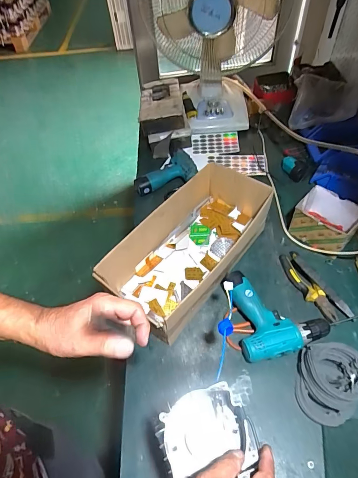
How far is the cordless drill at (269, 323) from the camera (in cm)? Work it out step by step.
Opposite edges: (236, 271), (260, 361)
Actual size ≈ 20.6 cm
Size in pixels = √((260 - 236)² + (361 - 271)²) = 93 px
Focal length ≈ 320 px
Depth = focal length × actual size / size in pixels = 320 × 20.6 / 93 = 70.9 cm
